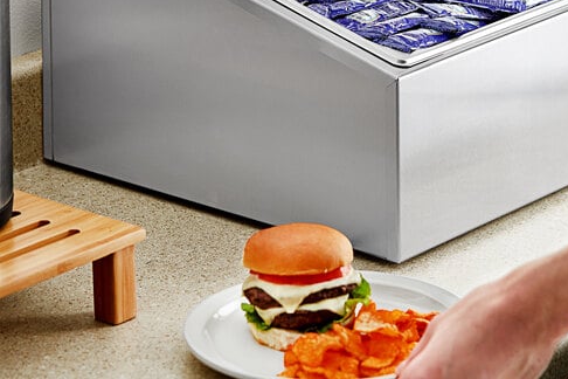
<question>How wide should I open the fingers to get around the hamburger? Report lengths in feet. Tell me briefly.</question>
<answer>0.3 ft wide.</answer>
